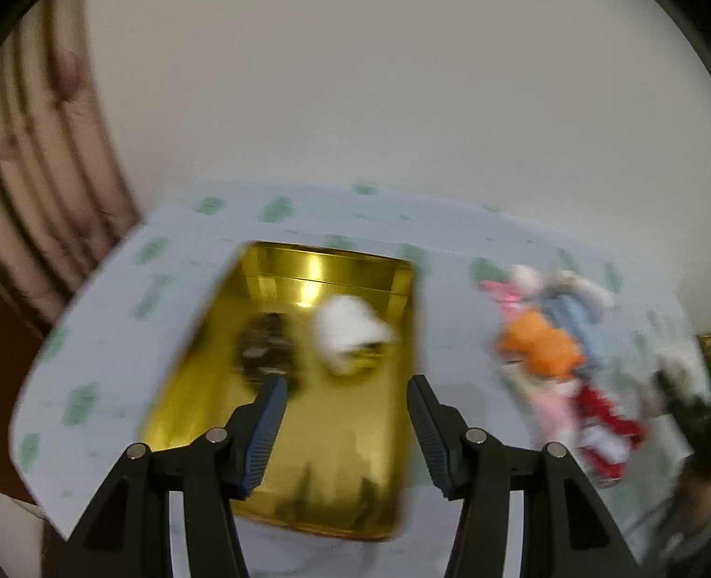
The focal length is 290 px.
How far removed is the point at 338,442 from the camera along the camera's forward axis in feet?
0.645

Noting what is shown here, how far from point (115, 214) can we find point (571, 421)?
0.910m

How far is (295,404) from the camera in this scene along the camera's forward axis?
8.51 inches

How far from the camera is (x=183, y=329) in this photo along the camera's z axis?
254mm

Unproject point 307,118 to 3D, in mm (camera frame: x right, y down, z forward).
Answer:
(-71, -261, 380)

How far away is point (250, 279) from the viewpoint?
0.947 ft

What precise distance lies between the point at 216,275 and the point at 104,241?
0.521 metres

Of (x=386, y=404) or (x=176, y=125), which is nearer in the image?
(x=386, y=404)

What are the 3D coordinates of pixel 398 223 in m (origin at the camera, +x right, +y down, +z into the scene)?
(0.059, -0.090, 0.387)

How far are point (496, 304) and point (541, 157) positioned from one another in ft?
0.834

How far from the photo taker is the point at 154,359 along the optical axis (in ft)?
0.740

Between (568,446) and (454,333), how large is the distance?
16.0 centimetres

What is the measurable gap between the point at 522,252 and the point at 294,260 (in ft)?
1.028

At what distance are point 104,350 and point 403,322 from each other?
32.6cm

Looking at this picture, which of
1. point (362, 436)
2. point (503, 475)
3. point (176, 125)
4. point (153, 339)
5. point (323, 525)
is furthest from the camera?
point (176, 125)

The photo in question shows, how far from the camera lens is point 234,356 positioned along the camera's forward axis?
22.5 cm

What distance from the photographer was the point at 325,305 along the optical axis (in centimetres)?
22.8

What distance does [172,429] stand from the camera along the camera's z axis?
0.163 metres

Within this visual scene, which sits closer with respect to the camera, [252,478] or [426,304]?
[252,478]

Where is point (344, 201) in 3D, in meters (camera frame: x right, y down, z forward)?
(-0.016, -0.132, 0.419)

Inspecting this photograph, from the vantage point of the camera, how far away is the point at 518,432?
0.654 ft

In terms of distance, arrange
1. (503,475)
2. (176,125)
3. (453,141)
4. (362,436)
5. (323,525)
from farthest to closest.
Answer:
1. (176,125)
2. (453,141)
3. (362,436)
4. (323,525)
5. (503,475)

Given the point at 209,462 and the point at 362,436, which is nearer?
the point at 209,462
